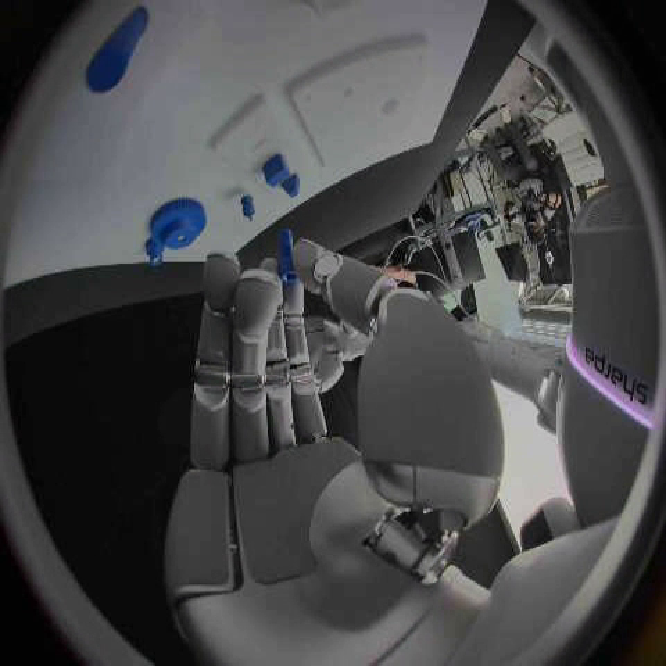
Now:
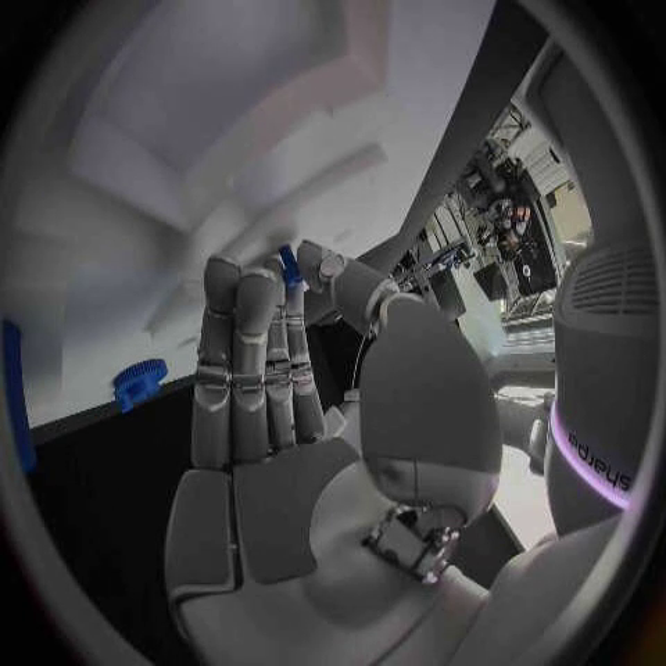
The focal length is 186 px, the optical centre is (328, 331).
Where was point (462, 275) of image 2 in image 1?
[485, 245]
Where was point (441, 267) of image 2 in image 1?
[464, 229]
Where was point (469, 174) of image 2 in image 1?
[502, 145]
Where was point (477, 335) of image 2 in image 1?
[492, 311]
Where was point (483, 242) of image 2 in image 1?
[509, 217]
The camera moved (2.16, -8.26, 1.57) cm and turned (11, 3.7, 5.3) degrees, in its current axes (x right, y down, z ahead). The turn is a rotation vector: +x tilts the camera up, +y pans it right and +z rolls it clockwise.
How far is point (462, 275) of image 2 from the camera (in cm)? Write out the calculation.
In image 1: (485, 245)
Lens distortion: too large to triangulate
Depth by eye ~ 252.9 cm
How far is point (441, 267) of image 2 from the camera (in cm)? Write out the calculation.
In image 1: (464, 229)
Lens distortion: too large to triangulate
Depth by eye ~ 121.0 cm
